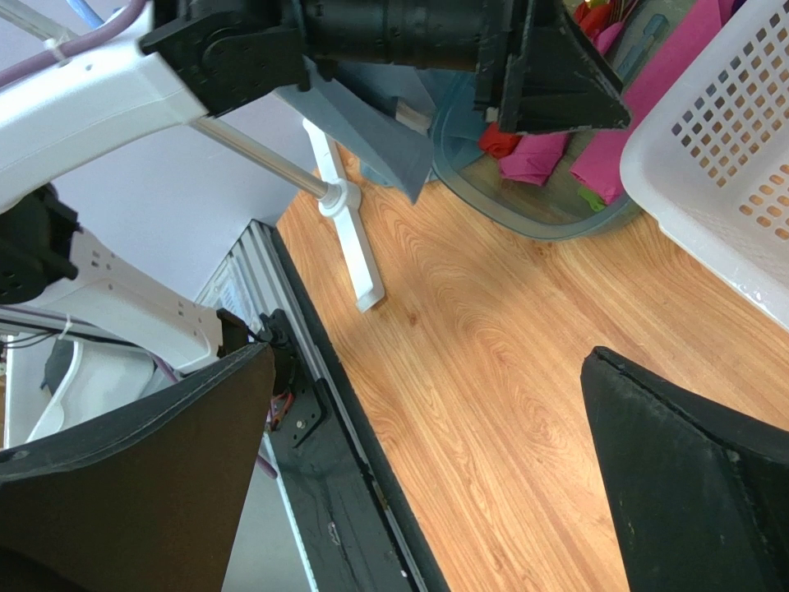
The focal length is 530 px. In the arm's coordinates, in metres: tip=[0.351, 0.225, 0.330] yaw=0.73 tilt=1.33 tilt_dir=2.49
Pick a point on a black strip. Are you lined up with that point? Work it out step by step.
Black strip: pixel (412, 541)
Where the gripper would land if it went straight down: (696, 446)
Offset right in the picture ≈ -0.279 m
Offset up in the picture ≈ -0.071 m
Picture right, in the arm's axes = (cos(yaw), sin(yaw)) = (cos(0.73), sin(0.73)) = (0.745, 0.667)
Picture up, in the arm's axes = (-sin(yaw), cos(yaw)) = (-0.667, 0.745)
Move = offset right × picture right + offset up × picture up = -0.279 × (0.745, 0.667) + (-0.071) × (-0.667, 0.745) = (-0.160, -0.239) m
Target = tip + move = (0.351, 0.225) + (-0.160, -0.239) = (0.191, -0.014) m
Length of the move = √((-0.160)² + (-0.239)²) = 0.288 m
Lined up (within 0.02 m)? 0.288 ≥ 0.02, so no
